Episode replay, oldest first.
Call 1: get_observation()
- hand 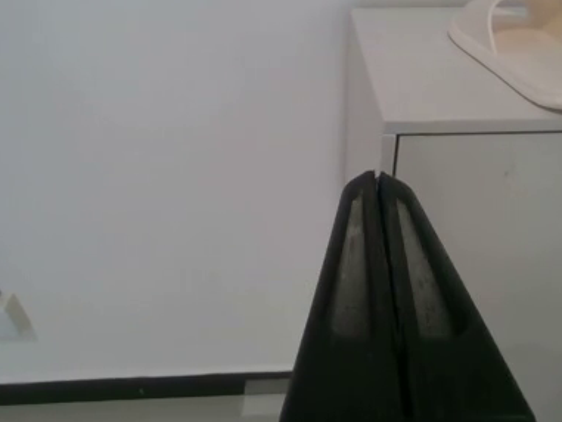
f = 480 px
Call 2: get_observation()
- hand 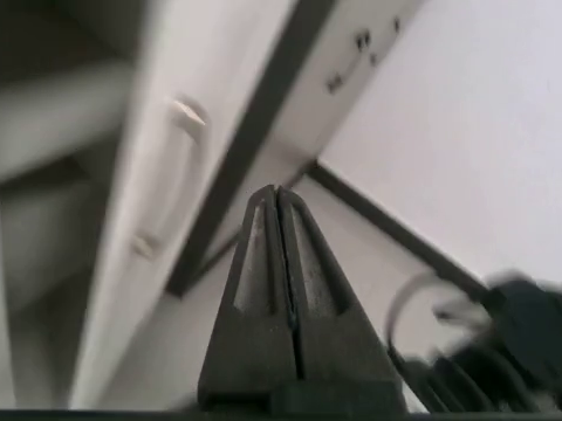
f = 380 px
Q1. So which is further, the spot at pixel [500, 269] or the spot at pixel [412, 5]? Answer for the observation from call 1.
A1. Of the spot at pixel [500, 269] and the spot at pixel [412, 5], the more remote from the camera is the spot at pixel [412, 5].

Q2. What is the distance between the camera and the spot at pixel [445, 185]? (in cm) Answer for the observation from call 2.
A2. The estimated depth of the spot at pixel [445, 185] from the camera is 110 cm.

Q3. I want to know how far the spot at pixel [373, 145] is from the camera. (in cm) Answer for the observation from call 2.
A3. The camera sees the spot at pixel [373, 145] at a depth of 112 cm.

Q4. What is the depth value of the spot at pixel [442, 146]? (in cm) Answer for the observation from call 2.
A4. Looking through the camera, the spot at pixel [442, 146] is about 105 cm away.

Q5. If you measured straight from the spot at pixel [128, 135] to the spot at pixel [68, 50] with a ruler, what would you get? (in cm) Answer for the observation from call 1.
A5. The spot at pixel [128, 135] and the spot at pixel [68, 50] are 10 cm apart.

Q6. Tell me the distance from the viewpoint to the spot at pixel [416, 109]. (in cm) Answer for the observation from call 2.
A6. The z-distance from the camera to the spot at pixel [416, 109] is 103 cm.

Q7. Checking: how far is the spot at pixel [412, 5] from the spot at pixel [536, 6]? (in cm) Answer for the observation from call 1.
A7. Between the spot at pixel [412, 5] and the spot at pixel [536, 6], the distance is 16 cm.

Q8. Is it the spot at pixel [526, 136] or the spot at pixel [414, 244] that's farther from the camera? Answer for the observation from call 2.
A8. Seen from the camera, of the spot at pixel [526, 136] and the spot at pixel [414, 244] the further one is the spot at pixel [414, 244].

